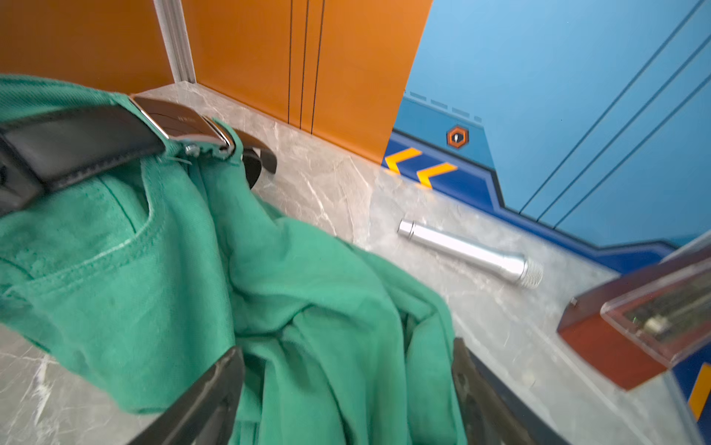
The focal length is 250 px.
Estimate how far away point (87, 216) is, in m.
0.142
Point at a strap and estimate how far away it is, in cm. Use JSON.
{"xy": [60, 147], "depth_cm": 13.3}
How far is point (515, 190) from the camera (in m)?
0.526
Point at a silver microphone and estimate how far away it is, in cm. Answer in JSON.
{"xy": [512, 266], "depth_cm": 40.1}
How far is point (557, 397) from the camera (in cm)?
31.5
